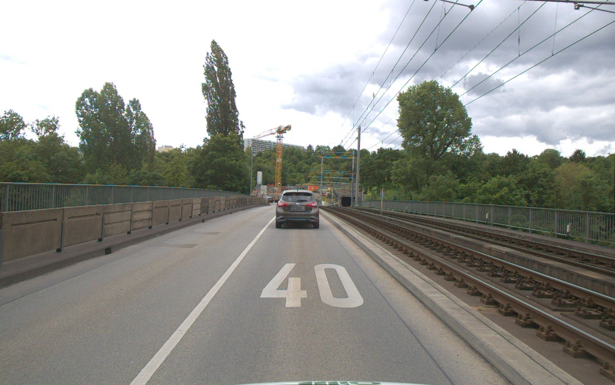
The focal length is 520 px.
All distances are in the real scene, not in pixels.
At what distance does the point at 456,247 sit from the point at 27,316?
35.8ft

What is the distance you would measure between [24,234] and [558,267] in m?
9.78

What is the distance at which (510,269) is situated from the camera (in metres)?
10.8

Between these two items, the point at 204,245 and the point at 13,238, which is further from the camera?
the point at 204,245

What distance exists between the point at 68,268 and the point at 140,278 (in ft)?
5.88

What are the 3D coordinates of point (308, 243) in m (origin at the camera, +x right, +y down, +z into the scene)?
(-0.11, 1.47, 14.88)

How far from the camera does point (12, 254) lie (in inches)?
327

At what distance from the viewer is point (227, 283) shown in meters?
8.33

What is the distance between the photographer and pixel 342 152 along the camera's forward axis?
261 ft

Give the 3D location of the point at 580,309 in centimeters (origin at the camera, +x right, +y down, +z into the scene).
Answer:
(367, 156, 708)

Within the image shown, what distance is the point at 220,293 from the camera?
7.45 meters

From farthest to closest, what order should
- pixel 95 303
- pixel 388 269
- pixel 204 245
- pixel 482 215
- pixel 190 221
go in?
pixel 482 215
pixel 190 221
pixel 204 245
pixel 388 269
pixel 95 303

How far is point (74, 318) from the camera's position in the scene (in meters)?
5.93

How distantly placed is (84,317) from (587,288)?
7.16 metres

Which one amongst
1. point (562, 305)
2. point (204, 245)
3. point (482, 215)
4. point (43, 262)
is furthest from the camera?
point (482, 215)

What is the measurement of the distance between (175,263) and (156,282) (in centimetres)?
213

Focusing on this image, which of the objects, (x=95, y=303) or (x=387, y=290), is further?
(x=387, y=290)

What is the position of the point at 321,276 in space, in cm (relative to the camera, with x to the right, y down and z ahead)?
(15, 145, 905)

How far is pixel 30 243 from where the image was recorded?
890cm

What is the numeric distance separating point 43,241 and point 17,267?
3.63ft

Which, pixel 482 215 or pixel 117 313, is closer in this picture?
pixel 117 313

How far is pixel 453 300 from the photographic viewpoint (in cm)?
656

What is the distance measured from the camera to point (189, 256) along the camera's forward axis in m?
11.6
